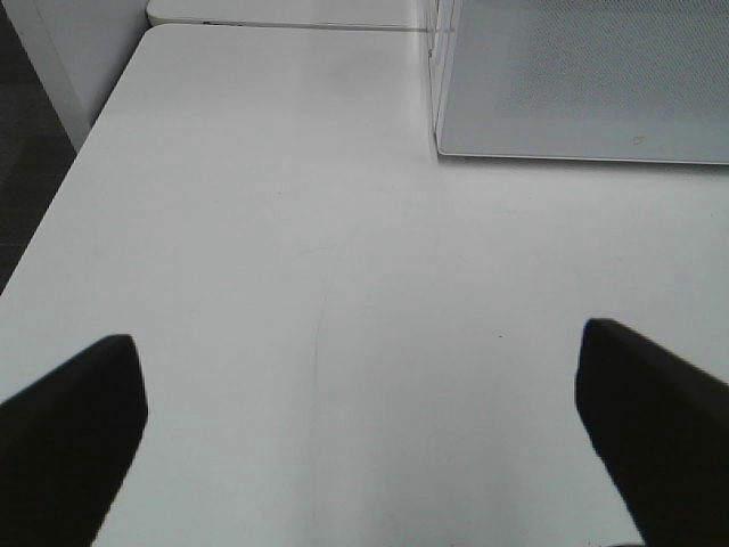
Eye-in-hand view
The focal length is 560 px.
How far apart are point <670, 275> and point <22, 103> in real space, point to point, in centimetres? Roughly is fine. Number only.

197

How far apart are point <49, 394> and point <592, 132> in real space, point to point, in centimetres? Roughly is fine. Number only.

50

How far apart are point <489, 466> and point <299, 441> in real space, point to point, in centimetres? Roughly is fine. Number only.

12

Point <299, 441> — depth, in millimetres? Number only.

359

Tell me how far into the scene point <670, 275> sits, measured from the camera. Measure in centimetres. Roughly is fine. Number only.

45

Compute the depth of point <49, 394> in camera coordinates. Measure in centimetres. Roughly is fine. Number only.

9

